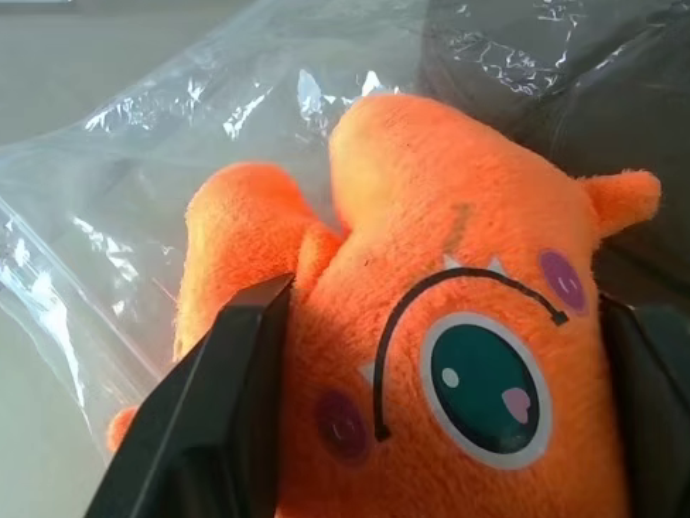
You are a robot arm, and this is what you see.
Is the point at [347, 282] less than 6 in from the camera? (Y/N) Y.
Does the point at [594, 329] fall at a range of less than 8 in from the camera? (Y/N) Y.
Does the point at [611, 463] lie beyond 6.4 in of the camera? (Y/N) N.
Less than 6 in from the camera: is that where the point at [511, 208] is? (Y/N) Y.
